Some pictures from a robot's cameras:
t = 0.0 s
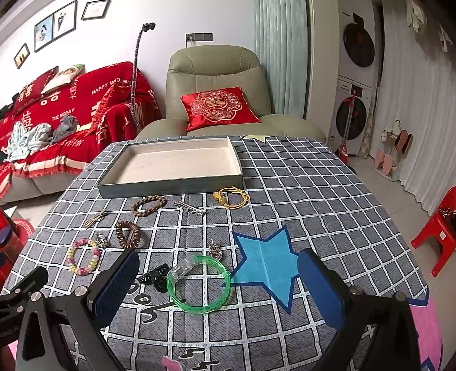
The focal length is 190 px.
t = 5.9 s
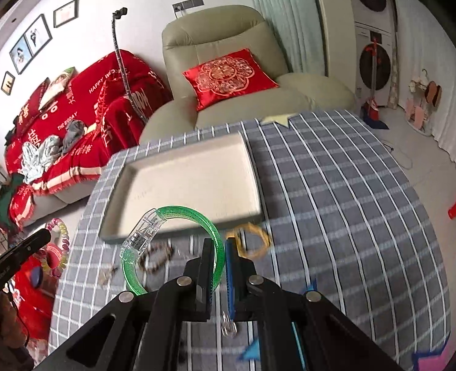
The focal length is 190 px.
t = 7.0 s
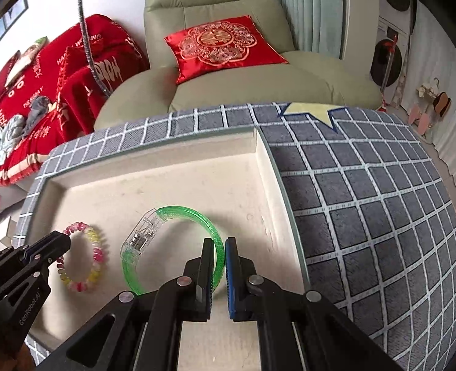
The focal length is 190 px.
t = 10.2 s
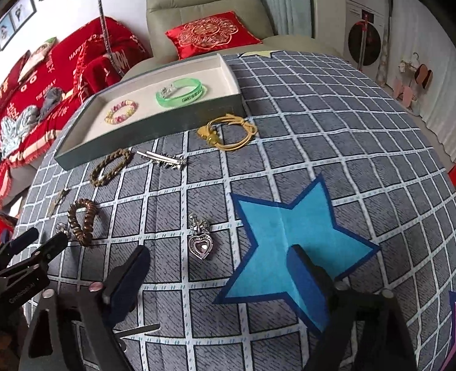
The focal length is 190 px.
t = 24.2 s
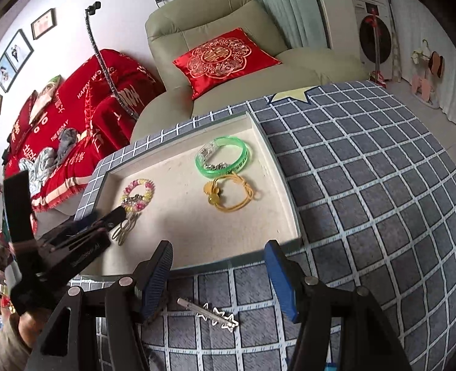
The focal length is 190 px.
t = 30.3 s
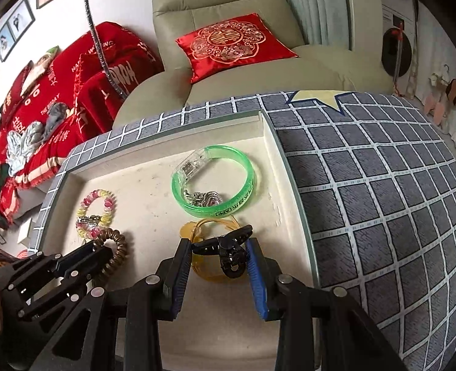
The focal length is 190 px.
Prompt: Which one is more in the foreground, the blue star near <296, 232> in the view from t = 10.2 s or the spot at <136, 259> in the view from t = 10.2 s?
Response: That's the spot at <136, 259> in the view from t = 10.2 s.

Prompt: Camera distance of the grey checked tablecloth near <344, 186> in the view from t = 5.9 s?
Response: 10.9 inches from the camera.

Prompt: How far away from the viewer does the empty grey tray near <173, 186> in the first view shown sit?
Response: Its depth is about 13.0 inches.

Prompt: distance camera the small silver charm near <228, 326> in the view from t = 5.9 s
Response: About 7.1 inches.

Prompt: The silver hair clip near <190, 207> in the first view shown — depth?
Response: About 12.1 inches from the camera.

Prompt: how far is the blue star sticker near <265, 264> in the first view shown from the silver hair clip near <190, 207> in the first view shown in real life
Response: Estimated: 6.0 inches.

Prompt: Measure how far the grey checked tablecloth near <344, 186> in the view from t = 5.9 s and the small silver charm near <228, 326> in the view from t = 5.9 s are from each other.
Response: approx 10.9 inches

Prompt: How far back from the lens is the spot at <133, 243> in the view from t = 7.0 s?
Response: I'd estimate 5.2 inches.

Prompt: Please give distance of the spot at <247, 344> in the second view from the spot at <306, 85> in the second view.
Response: Straight line: 36.9 inches.

